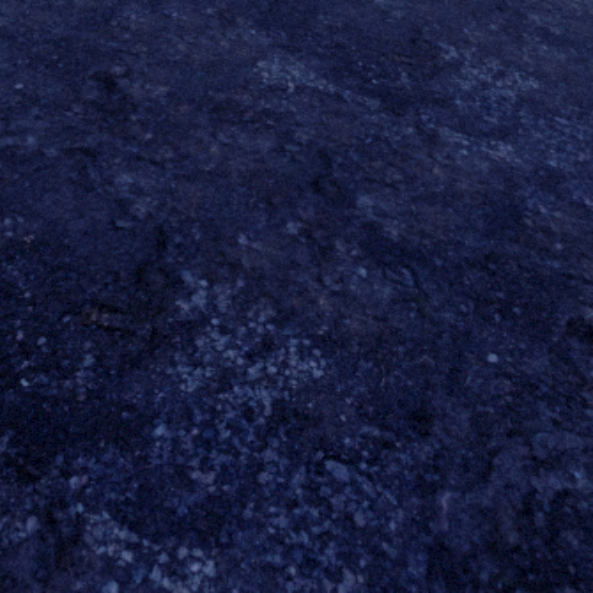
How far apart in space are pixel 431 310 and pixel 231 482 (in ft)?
4.53

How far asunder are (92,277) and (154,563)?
4.52ft

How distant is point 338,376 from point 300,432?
352mm

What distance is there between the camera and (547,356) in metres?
2.96

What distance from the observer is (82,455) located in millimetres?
2151

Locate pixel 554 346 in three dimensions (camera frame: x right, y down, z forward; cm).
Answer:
(124, 24, 301)

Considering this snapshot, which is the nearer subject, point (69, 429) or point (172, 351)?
point (69, 429)

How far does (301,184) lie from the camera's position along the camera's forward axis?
344cm

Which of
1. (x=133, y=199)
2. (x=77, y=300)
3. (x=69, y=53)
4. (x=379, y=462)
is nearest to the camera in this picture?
(x=379, y=462)

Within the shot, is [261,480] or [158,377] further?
[158,377]

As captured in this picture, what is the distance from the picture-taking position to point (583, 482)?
8.40 feet

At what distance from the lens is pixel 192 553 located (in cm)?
203

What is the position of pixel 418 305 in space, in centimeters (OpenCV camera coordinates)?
(60, 4, 301)

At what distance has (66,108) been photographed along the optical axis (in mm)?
3501

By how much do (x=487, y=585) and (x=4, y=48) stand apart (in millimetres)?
4294

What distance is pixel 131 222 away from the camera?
299cm

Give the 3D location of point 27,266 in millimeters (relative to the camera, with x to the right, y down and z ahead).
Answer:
(-1349, -152, 2663)

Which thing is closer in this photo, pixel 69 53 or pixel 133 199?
pixel 133 199

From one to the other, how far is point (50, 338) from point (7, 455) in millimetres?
561

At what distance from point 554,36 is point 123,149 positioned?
406cm

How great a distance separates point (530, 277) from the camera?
3.30 m

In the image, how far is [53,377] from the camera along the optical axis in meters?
2.33

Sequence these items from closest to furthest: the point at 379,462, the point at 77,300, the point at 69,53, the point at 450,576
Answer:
the point at 450,576 → the point at 379,462 → the point at 77,300 → the point at 69,53
